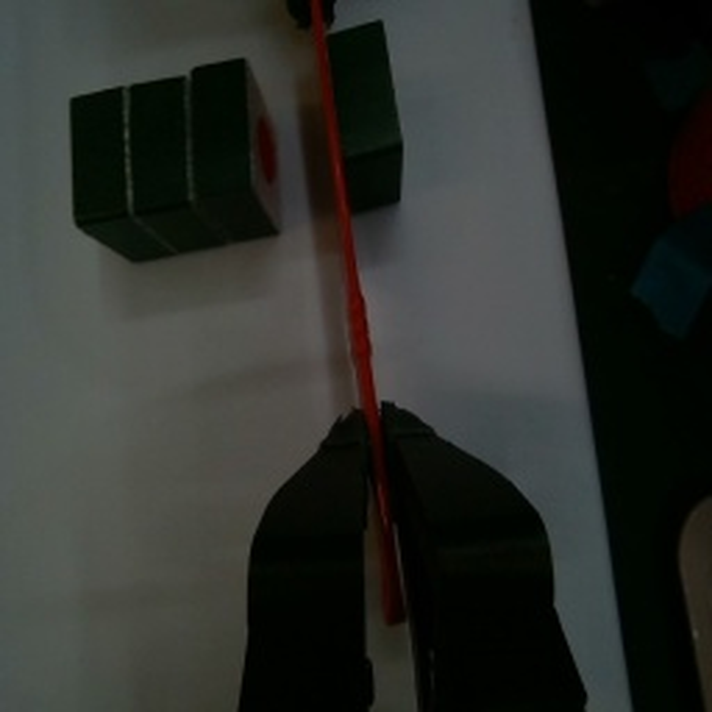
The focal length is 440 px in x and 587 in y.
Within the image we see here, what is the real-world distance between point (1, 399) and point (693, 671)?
24.3 cm

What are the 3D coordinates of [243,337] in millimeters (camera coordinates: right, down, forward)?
(-40, -5, 153)

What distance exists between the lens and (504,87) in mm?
154

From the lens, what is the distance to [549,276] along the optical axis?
14.7cm

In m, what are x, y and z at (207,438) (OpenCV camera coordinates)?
(-0.053, 0.021, 0.151)

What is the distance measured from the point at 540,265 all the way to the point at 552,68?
0.05 metres

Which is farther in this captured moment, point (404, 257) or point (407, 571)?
point (404, 257)

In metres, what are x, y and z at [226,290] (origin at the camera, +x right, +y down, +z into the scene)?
(-0.047, -0.018, 0.154)

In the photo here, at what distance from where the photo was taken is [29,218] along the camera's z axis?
0.16 m

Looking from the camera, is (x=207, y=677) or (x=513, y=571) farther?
(x=207, y=677)

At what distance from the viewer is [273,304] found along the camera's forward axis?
153 millimetres

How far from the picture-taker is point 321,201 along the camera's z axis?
0.508 feet

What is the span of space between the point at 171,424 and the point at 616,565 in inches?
5.99

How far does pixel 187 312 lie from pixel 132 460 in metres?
0.04

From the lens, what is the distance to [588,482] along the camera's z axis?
14.1cm

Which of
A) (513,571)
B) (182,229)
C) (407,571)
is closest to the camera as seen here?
(513,571)

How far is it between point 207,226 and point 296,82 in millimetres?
55

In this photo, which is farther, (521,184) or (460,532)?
(521,184)

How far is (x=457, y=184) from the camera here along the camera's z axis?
15.2 centimetres

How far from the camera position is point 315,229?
0.15 m

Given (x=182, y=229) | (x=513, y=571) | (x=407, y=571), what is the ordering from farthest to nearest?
(x=182, y=229), (x=407, y=571), (x=513, y=571)

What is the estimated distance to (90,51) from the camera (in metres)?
0.17

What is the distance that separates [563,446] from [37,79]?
21.9 cm
